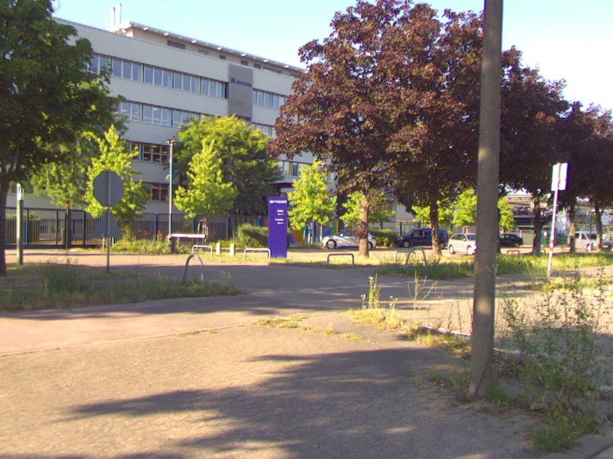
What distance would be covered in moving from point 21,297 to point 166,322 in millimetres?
2866

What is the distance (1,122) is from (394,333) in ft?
33.3

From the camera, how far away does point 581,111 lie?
1582 inches

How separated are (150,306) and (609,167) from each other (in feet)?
140

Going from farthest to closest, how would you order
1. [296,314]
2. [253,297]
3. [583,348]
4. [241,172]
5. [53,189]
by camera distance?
1. [241,172]
2. [53,189]
3. [253,297]
4. [296,314]
5. [583,348]

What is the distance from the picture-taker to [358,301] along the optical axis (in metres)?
11.4

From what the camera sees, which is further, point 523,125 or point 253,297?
point 523,125

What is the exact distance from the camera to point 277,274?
16.4 metres

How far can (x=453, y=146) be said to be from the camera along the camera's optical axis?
97.7 feet

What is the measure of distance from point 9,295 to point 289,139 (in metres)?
17.0

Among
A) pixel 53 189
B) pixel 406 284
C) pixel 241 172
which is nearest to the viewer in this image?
pixel 406 284

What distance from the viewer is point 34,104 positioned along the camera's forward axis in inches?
516

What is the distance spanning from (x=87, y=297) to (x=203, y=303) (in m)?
2.03

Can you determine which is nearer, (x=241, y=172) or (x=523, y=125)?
(x=523, y=125)

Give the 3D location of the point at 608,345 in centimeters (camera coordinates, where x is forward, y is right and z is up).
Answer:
(868, 399, -150)

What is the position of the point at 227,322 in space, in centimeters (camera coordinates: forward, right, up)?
(860, -116, -130)

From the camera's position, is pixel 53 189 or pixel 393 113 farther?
pixel 53 189

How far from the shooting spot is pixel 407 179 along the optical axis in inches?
1276

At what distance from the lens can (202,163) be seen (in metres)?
38.5

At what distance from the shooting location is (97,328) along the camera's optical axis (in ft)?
24.8

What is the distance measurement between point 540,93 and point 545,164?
164 inches

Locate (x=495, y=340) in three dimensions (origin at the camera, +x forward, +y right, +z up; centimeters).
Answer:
(836, 246, -142)

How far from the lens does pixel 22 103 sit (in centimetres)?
1417
